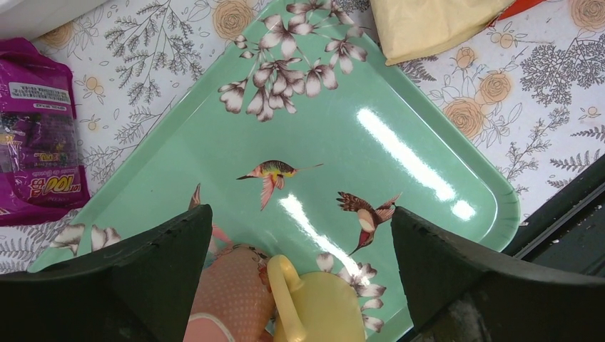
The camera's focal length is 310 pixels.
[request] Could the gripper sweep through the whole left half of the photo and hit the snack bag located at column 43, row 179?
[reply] yes
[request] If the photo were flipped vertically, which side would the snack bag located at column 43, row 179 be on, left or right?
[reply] left
